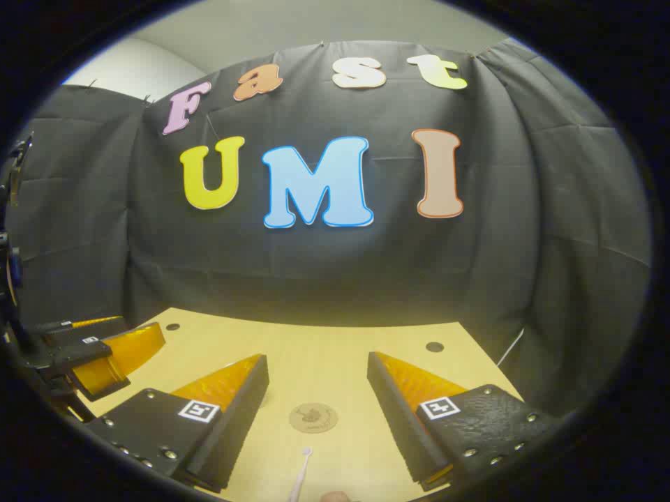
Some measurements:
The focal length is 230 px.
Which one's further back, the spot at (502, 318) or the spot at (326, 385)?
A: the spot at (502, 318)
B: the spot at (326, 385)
A
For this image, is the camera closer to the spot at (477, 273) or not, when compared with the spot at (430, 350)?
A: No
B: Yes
A
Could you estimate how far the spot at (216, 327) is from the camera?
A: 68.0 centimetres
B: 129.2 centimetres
A
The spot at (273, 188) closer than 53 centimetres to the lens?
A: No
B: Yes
A
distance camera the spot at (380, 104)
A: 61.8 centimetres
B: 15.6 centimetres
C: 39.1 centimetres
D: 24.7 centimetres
A
